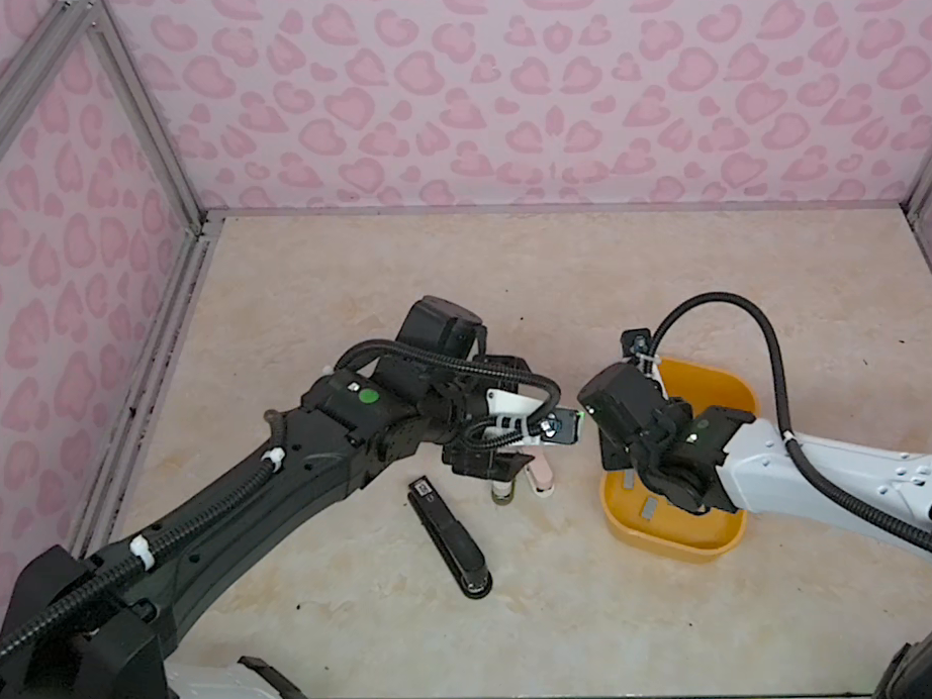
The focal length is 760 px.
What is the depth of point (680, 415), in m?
0.698
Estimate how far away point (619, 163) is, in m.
1.209
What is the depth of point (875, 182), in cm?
124.4
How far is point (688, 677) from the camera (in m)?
0.801
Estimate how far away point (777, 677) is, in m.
0.801
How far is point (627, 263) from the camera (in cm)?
116.9
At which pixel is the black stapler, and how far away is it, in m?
(460, 551), 0.848 m
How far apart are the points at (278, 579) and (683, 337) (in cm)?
61.0
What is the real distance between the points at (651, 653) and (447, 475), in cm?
30.9
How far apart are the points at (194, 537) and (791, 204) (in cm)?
108.1
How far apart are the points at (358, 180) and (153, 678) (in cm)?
89.2
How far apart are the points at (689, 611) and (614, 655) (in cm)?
9.8
